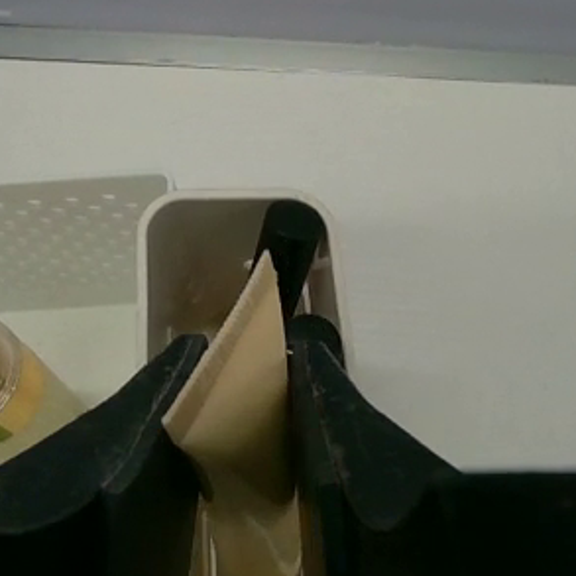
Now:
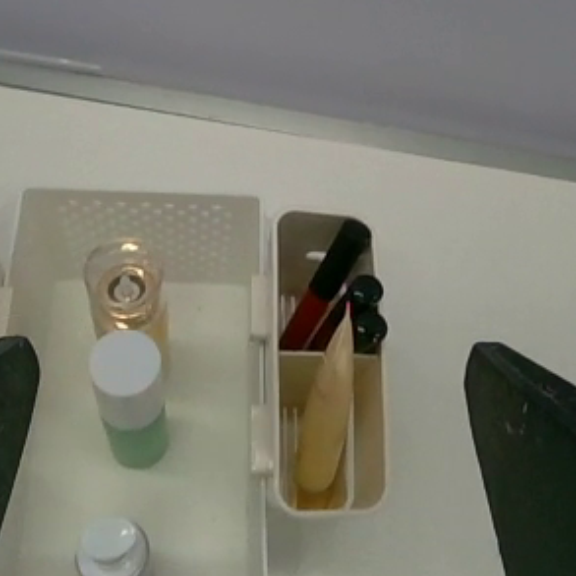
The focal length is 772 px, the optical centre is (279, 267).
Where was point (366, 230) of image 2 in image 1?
[314, 219]
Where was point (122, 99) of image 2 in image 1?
[41, 52]
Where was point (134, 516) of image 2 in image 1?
out of view
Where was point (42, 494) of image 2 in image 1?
out of view
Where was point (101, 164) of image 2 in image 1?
[4, 144]
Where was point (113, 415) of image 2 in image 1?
out of view
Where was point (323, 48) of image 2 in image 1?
out of view
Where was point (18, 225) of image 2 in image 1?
out of view
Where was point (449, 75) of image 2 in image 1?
out of view
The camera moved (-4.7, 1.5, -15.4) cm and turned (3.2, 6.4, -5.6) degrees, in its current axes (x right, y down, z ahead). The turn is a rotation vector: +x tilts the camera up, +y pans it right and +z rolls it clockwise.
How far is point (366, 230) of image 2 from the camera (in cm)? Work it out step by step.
In image 1: (314, 219)
Lens distortion: small
Corrected for the turn = (314, 219) rotated by (-3.2, -6.4, 5.6) degrees = (230, 262)
Shift in x = 230 - 366 = -136 px
Pixels from centre = 230 - 279 = -49 px
Depth = (focal length * move right - pixels from centre * move ahead) / shift = (772 * (-4.7) - (-49) * (-15.4)) / (-136) = (-3628.4 - 754.6) / (-136) = -4383 / (-136) = 32.2 cm
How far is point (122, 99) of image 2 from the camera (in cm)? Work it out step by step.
In image 1: (41, 52)
Lens distortion: small
Corrected for the turn = (41, 52) rotated by (-3.2, -6.4, 5.6) degrees = (-32, 63)
Shift in x = -32 - 122 = -154 px
Pixels from centre = -32 - 279 = -311 px
Depth = (focal length * move right - pixels from centre * move ahead) / shift = (772 * (-4.7) - (-311) * (-15.4)) / (-154) = (-3628.4 - 4789.4) / (-154) = -8417.8 / (-154) = 54.7 cm
